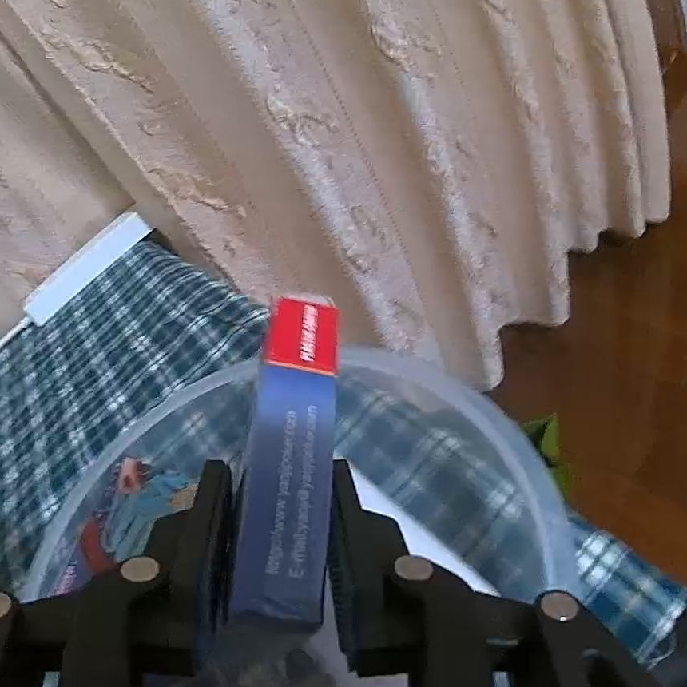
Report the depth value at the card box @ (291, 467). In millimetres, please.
101 millimetres
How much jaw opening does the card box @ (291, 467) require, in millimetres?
18 millimetres
